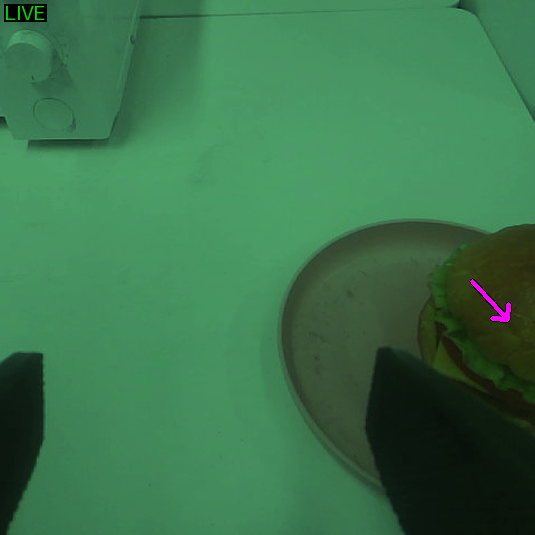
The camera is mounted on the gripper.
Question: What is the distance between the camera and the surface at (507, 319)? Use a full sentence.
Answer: The surface at (507, 319) appears at a camera distance of 26.6 cm.

